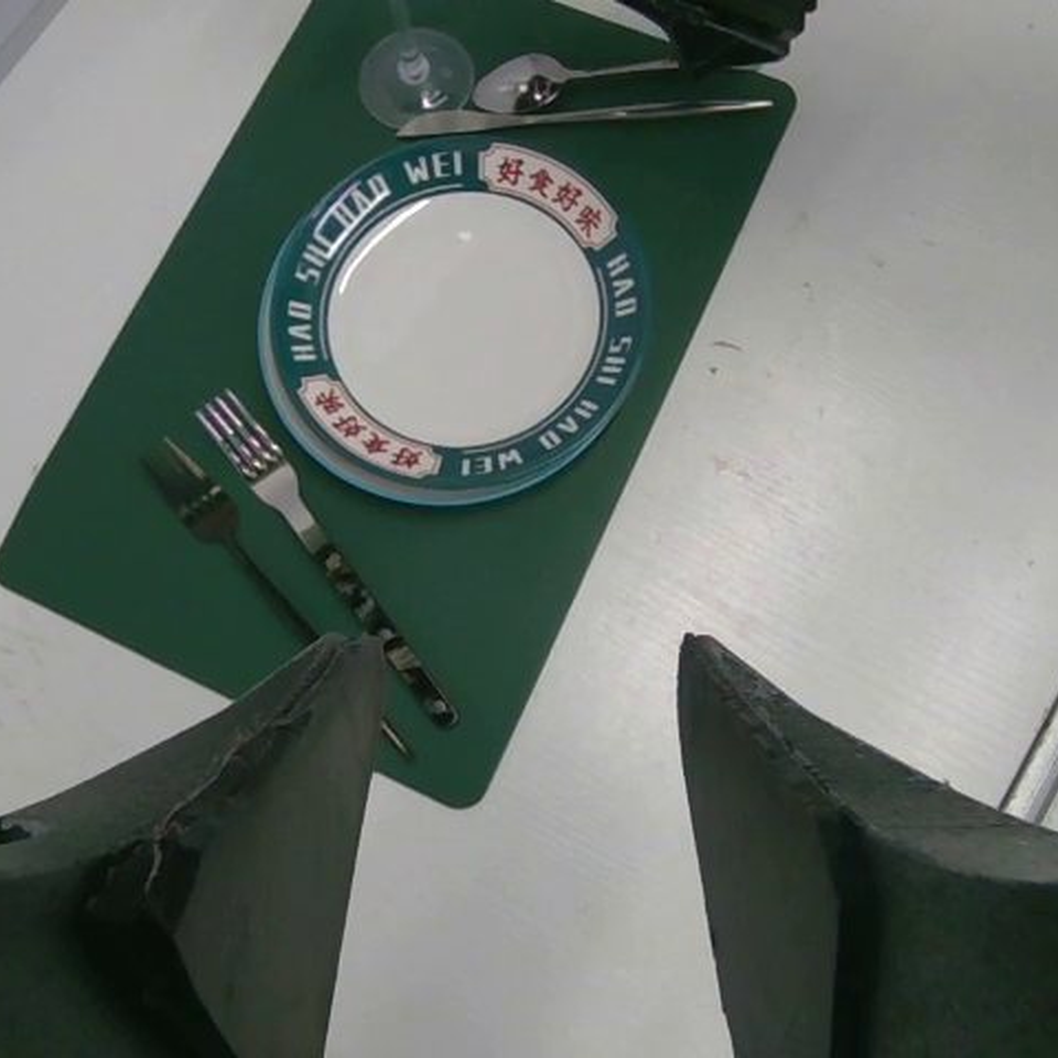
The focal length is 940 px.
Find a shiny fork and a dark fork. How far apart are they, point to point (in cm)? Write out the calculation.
Shiny fork: pixel (243, 441), depth ≈ 51.7 cm
Dark fork: pixel (199, 501), depth ≈ 51.2 cm
Gap across the image ≈ 4.0 cm
Depth gap = 51.7 − 51.2 = 0.5 cm
Distance = √(gap across the image² + depth gap²) = √(4.0² + 0.5²) = 4.0 cm
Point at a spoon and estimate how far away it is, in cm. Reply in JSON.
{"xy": [523, 87], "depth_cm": 53.5}
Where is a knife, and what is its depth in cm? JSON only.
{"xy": [446, 122], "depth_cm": 53.6}
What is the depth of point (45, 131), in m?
0.56
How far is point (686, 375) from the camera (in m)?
0.51
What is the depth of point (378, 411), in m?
0.50
